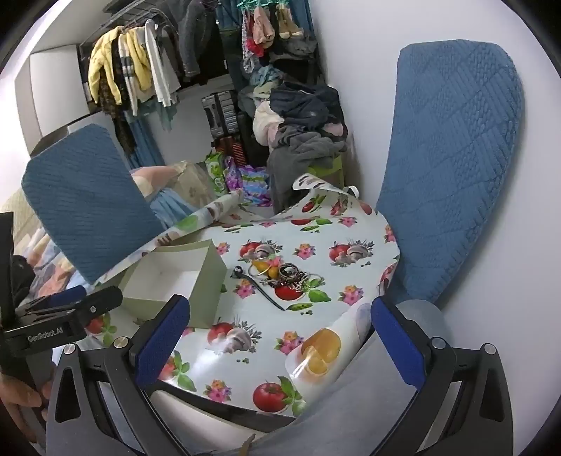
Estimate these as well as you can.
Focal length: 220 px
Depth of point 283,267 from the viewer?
50.9 cm

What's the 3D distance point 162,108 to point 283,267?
189.1 cm

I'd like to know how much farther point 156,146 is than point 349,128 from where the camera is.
122.5 cm

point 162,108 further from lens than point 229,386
Yes

